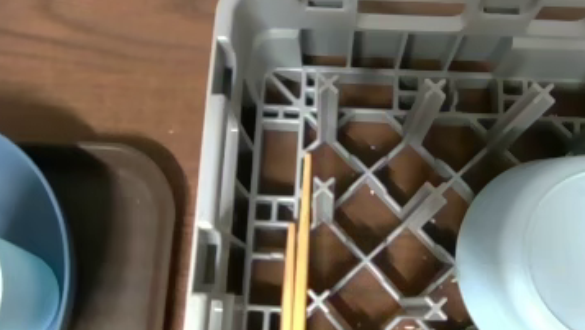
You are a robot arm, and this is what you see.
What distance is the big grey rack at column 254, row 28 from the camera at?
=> 306 millimeters
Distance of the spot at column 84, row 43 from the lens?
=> 388 millimeters
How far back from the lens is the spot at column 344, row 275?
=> 325 millimeters
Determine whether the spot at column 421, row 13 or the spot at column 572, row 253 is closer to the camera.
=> The spot at column 572, row 253
